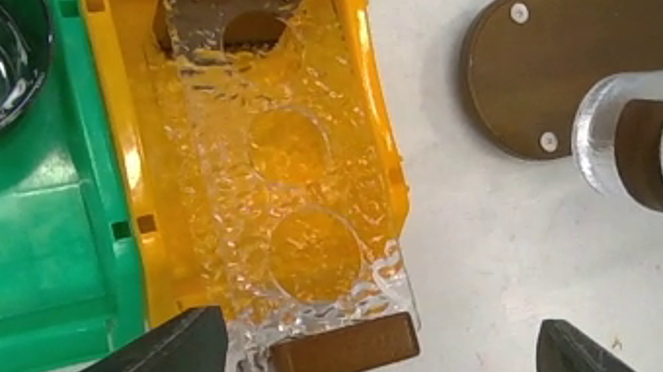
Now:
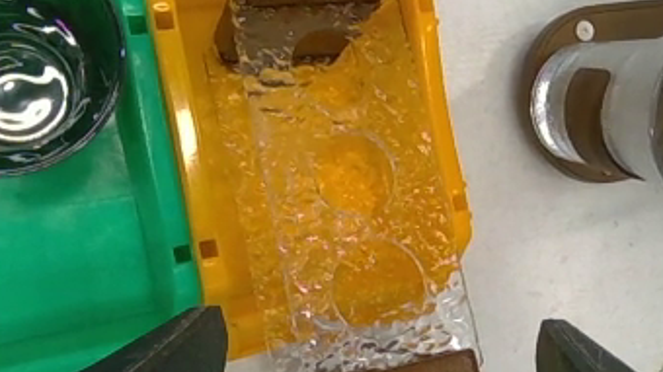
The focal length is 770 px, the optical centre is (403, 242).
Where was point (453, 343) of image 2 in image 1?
[390, 308]
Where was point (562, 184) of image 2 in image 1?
[506, 163]
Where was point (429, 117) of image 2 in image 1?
[361, 93]
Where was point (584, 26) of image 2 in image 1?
[518, 8]
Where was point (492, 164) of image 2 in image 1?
[436, 146]
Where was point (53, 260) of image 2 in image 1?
[0, 248]
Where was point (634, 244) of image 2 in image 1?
[581, 221]
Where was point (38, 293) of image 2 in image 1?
out of view
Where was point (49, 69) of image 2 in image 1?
out of view
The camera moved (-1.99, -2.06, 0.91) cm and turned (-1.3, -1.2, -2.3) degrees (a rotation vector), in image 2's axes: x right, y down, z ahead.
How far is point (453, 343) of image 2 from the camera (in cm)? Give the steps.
Match in image 1: (390, 308)
Lens distortion: small
Corrected for the turn = (390, 308) rotated by (1.3, 1.2, 2.3) degrees = (404, 290)
Disparity in y = 290 - 343 = -53 px
Pixels from centre = 290 - 242 = 48 px
Depth = (focal length * move down - pixels from centre * move ahead) / disparity = (770 * (-2.06) - 48 * 0.91) / (-53) = (-1586.2 - 43.68) / (-53) = -1629.88 / (-53) = 30.8 cm
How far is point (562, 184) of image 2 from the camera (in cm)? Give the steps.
Match in image 1: (506, 163)
Lens distortion: small
Corrected for the turn = (506, 163) rotated by (1.3, 1.2, 2.3) degrees = (526, 150)
Disparity in x = 526 - 562 = -36 px
Pixels from centre = 526 - 403 = 123 px
Depth = (focal length * move right - pixels from centre * move ahead) / disparity = (770 * (-1.99) - 123 * 0.91) / (-36) = (-1532.3 - 111.93) / (-36) = -1644.23 / (-36) = 45.7 cm
